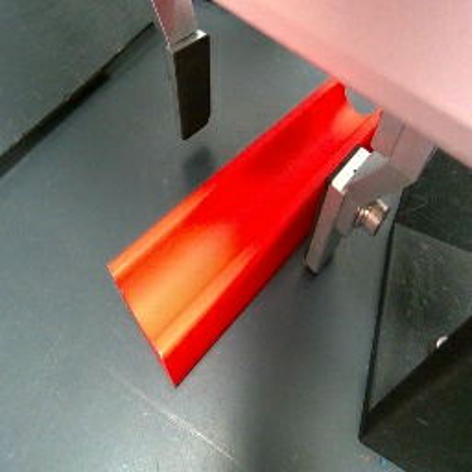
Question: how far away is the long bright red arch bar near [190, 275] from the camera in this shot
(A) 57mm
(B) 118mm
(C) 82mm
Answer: B

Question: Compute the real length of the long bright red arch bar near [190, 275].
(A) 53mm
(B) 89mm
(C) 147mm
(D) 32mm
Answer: C

